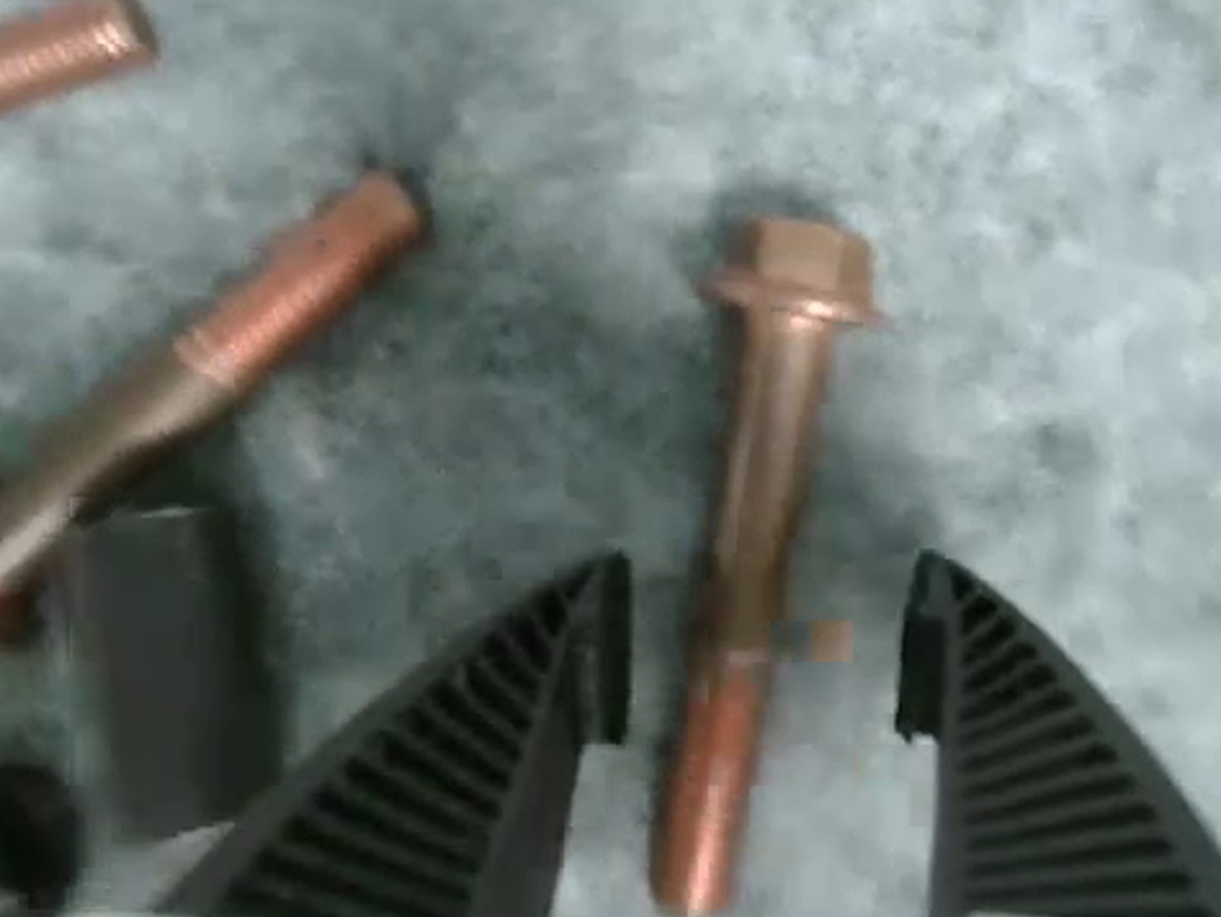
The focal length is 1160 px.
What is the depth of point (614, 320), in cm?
12.8
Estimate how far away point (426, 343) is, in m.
0.130
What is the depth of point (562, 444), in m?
0.128
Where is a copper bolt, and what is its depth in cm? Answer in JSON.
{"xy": [766, 506], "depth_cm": 11.9}
